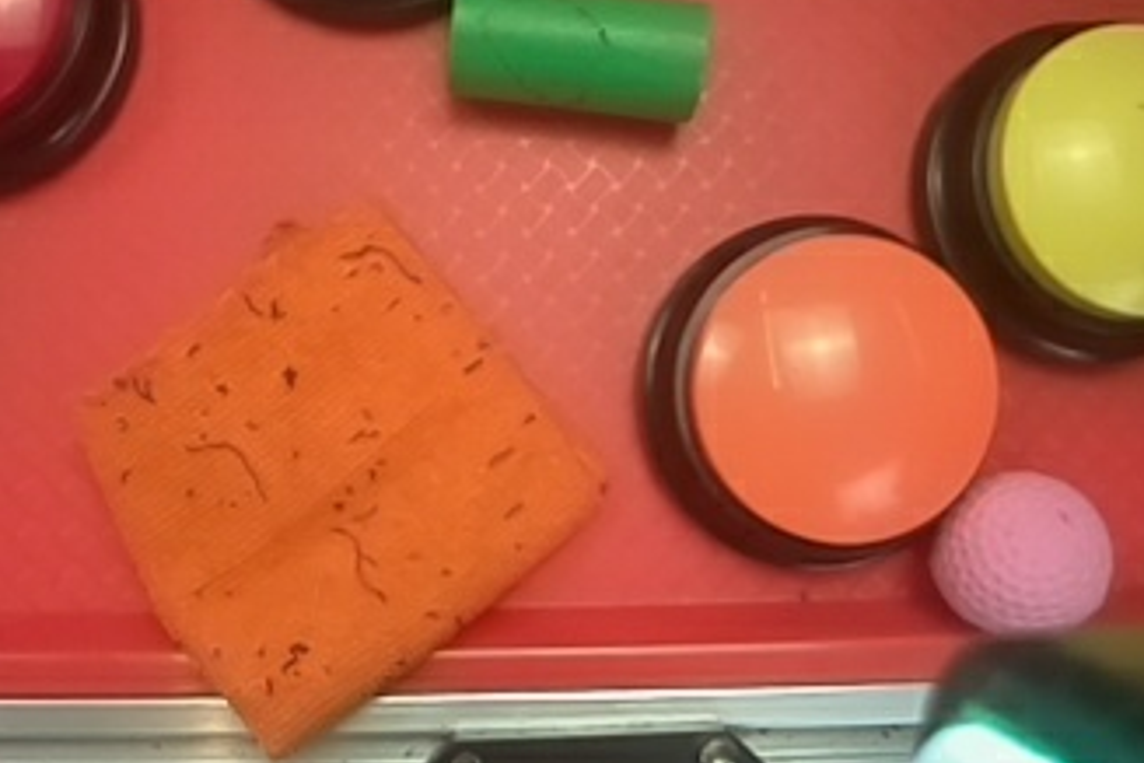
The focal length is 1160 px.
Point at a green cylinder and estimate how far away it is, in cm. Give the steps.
Location: (575, 43)
Endpoints: (450, 33), (707, 67)
Apparent size = sqrt((707 - 450)**2 + (67 - 33)**2) = 259 px
True size ~ 6.3 cm
Depth = focal length * true size / apparent size = 1160 * 6.3 / 259 = 28.2 cm
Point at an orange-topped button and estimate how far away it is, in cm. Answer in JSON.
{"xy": [837, 386], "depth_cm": 27.0}
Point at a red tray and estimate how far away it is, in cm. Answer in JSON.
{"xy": [830, 148], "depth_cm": 30.1}
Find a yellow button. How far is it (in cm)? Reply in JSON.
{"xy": [1135, 180], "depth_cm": 26.6}
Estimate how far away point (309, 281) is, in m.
0.29
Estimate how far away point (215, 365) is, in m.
0.28
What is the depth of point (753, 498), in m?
0.27
